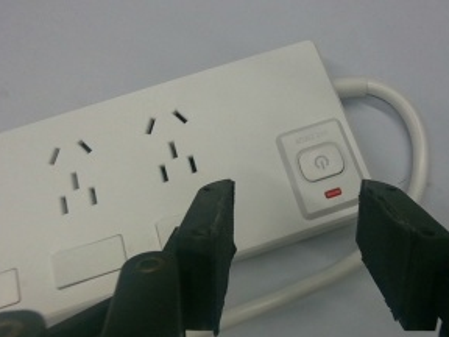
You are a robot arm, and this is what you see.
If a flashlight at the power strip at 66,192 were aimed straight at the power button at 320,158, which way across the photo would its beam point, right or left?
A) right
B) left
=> A)
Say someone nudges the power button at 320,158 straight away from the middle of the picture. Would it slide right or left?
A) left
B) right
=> B)
